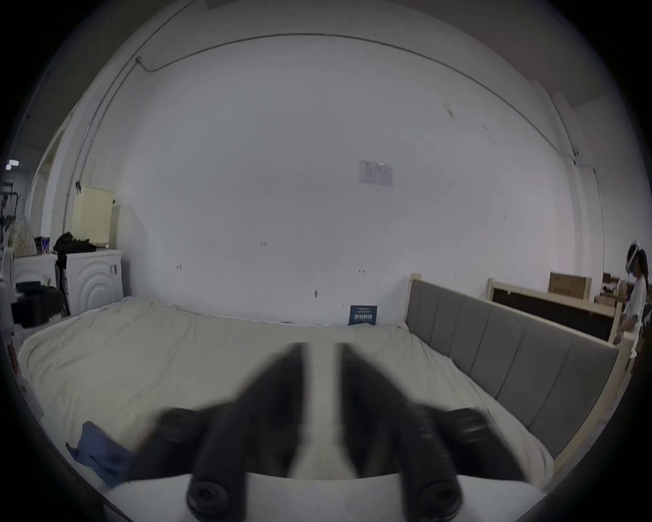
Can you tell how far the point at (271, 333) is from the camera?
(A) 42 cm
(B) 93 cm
(B) 93 cm
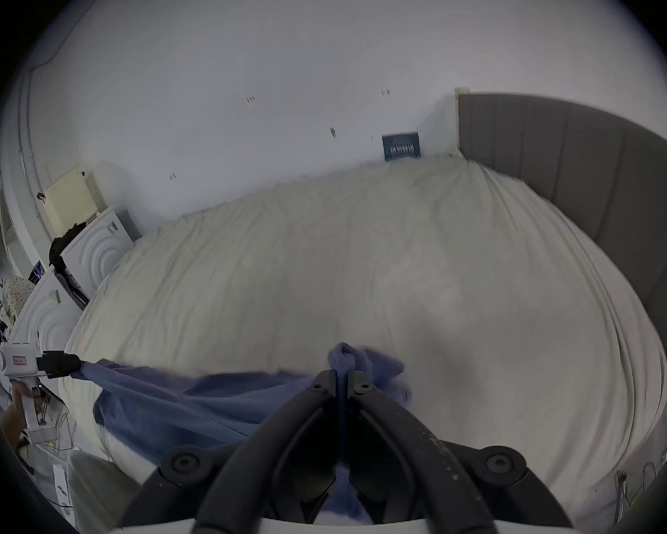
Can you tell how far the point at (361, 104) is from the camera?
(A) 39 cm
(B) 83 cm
(B) 83 cm
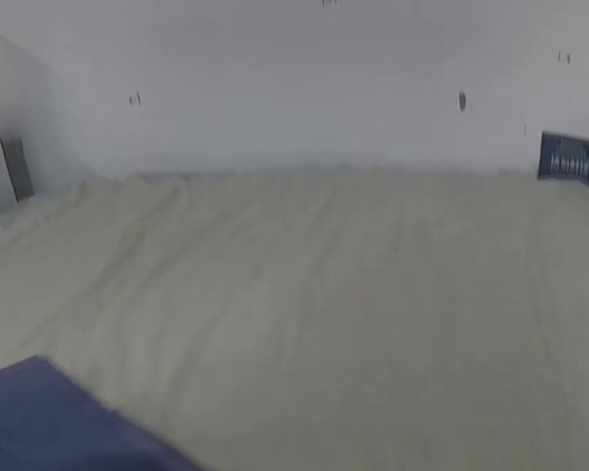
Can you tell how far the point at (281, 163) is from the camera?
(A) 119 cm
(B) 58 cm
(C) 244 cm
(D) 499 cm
(A) 119 cm
